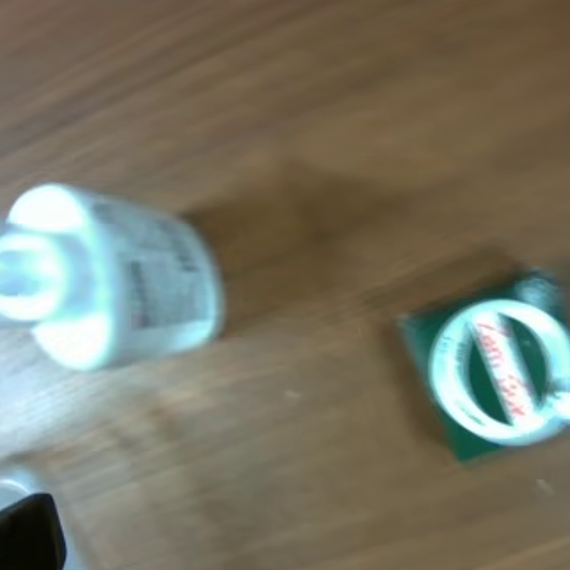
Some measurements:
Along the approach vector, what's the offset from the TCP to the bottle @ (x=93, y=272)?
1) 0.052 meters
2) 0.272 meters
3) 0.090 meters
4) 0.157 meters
3
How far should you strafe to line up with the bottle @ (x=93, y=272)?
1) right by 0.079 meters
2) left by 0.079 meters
2
